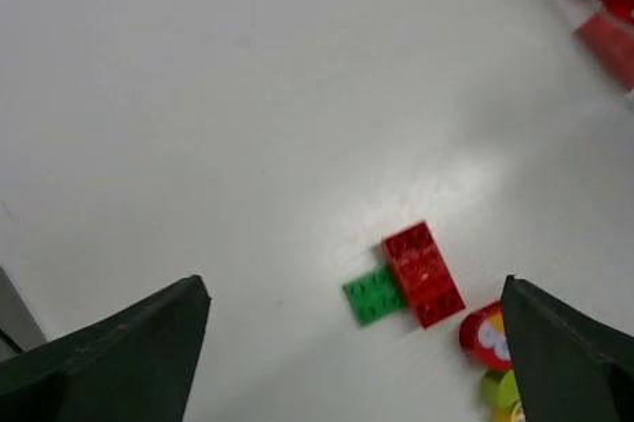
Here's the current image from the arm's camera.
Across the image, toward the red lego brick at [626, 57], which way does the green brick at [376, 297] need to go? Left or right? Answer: Right
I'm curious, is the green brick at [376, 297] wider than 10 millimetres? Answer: Yes
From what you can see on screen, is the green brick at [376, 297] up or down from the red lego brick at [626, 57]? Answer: Down
